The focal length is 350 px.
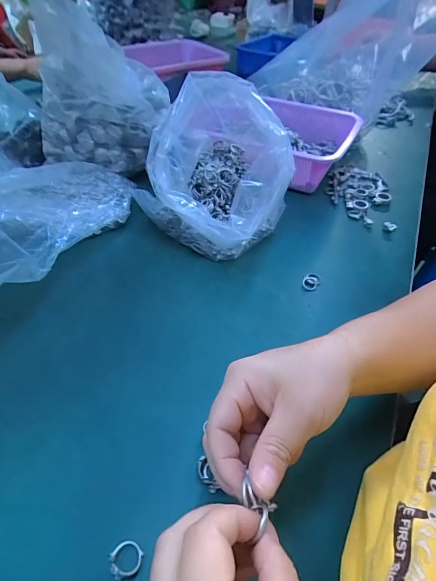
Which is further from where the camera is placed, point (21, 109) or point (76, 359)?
point (21, 109)

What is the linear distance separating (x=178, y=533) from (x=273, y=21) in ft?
3.747

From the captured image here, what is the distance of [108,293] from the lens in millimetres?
451

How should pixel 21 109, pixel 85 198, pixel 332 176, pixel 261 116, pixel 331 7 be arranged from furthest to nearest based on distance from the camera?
pixel 331 7 > pixel 21 109 > pixel 332 176 > pixel 85 198 > pixel 261 116

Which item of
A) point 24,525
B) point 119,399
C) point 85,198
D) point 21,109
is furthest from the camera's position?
point 21,109

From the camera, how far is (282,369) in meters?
0.222

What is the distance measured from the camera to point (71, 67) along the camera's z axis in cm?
52.7

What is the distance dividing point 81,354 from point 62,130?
0.368 meters

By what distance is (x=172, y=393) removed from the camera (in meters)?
0.352

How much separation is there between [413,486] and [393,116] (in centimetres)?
79.2

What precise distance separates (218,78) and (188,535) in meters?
0.482

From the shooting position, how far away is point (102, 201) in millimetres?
542

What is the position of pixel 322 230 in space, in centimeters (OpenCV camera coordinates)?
(16.1, -9.3, 54.5)

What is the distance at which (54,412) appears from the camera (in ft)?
1.100

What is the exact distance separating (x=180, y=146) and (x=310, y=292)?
9.94 inches

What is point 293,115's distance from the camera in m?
0.665

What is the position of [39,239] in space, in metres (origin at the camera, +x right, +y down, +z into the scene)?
(-0.221, -0.063, 0.436)

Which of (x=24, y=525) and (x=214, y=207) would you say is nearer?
(x=24, y=525)

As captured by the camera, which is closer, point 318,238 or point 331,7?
point 318,238

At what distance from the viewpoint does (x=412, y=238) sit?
1.702 ft

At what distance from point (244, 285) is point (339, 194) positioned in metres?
0.275

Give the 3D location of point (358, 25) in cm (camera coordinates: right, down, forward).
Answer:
(24.7, -46.6, 61.7)

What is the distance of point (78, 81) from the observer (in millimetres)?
546
